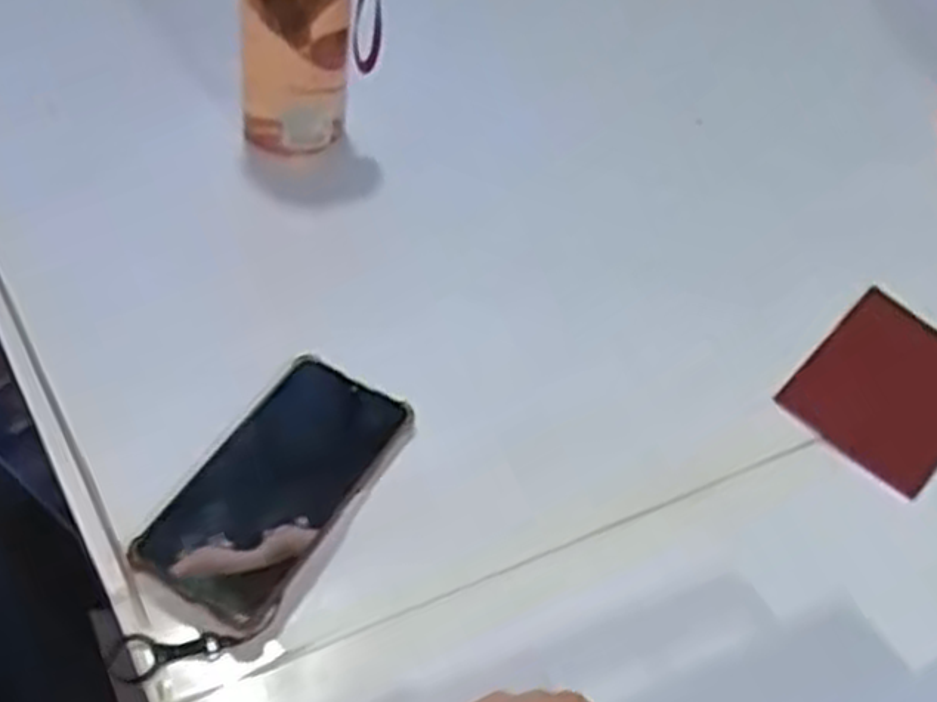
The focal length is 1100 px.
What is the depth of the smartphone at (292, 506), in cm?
58.6
